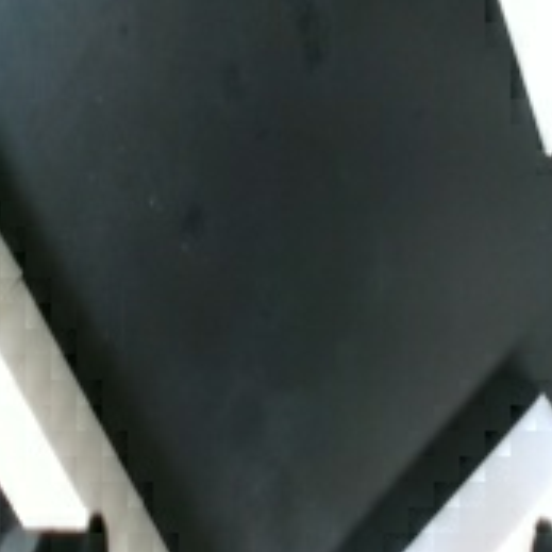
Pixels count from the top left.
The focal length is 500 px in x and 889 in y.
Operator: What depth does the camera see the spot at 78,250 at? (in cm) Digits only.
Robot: 20
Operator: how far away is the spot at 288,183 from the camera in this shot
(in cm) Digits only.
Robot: 20
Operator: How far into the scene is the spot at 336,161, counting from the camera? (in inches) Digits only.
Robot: 8
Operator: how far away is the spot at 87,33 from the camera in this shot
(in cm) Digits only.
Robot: 19
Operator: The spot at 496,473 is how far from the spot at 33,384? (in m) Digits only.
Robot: 0.18
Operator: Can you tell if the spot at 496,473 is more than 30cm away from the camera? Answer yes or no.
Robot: no
